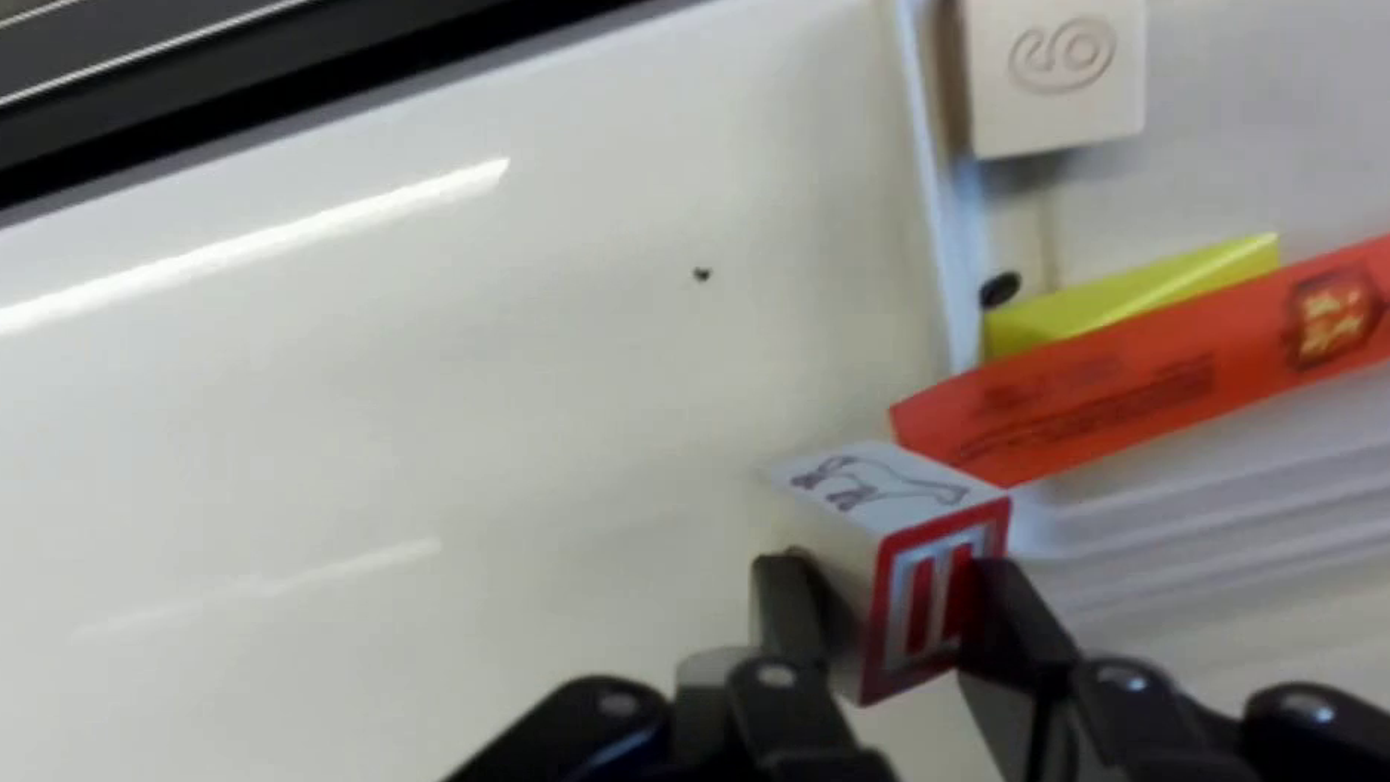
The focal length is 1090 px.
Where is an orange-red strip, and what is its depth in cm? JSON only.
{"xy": [1256, 345], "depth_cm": 22.7}
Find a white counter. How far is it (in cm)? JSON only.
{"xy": [350, 486], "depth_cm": 29.1}
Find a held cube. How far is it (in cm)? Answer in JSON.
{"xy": [899, 538], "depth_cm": 15.3}
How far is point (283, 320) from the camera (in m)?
0.267
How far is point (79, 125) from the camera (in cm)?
29.4
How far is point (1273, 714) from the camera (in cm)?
11.8
